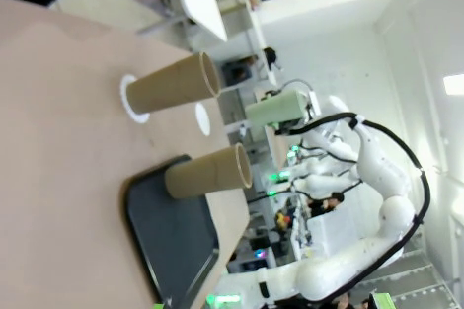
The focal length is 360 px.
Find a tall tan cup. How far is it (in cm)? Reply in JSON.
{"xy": [191, 80], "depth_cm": 59.0}
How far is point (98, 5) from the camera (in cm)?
211.8
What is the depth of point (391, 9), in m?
3.882
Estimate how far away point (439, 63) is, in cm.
313.1
